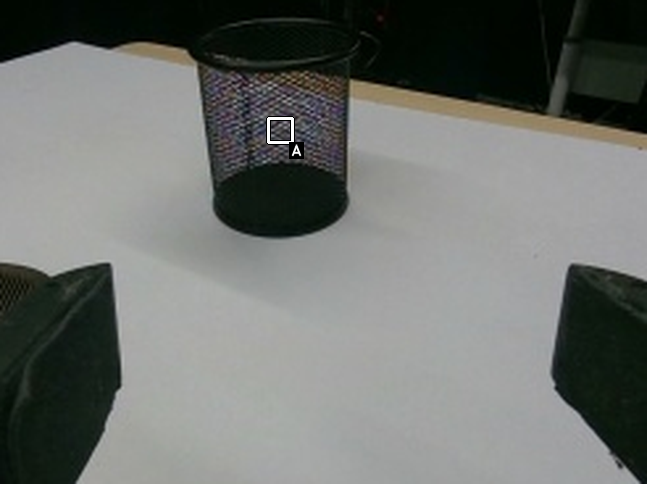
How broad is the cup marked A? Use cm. Roughly 7.6cm
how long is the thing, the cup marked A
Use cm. Roughly 12.4cm
